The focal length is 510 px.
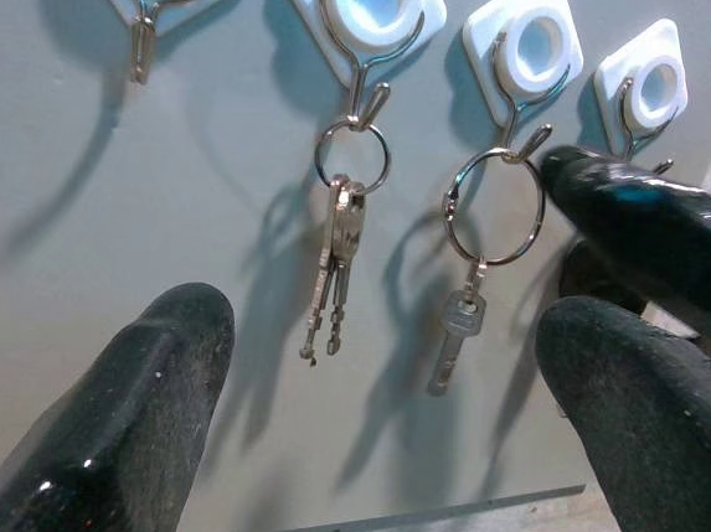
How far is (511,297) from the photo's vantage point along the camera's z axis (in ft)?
0.698

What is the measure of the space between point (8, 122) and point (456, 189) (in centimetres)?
13.9

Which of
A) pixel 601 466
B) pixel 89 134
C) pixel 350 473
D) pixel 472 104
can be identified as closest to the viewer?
pixel 601 466

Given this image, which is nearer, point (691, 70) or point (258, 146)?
point (258, 146)

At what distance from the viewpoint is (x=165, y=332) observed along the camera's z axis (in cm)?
7.5

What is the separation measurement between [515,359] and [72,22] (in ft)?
0.660

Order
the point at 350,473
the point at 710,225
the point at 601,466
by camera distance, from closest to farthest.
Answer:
the point at 601,466 → the point at 710,225 → the point at 350,473

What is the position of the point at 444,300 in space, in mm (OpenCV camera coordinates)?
(36, 14, 201)

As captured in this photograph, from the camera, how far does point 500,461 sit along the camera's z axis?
9.73 inches

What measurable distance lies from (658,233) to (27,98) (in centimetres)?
16.4

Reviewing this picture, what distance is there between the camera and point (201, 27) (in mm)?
141

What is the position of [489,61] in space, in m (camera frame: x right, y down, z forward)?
(0.046, -0.070, 0.173)

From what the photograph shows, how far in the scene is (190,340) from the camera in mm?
79

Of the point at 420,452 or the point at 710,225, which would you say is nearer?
the point at 710,225

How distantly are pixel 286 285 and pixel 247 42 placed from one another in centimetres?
7.7

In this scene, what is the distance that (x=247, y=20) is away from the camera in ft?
0.473

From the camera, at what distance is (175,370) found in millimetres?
72

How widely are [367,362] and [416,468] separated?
0.065m

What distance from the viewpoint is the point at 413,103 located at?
0.558 ft

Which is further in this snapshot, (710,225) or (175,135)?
(175,135)

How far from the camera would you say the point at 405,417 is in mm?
215

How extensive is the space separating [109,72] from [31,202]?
1.64 inches

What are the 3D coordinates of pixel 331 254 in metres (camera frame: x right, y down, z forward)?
(-0.007, -0.004, 0.165)
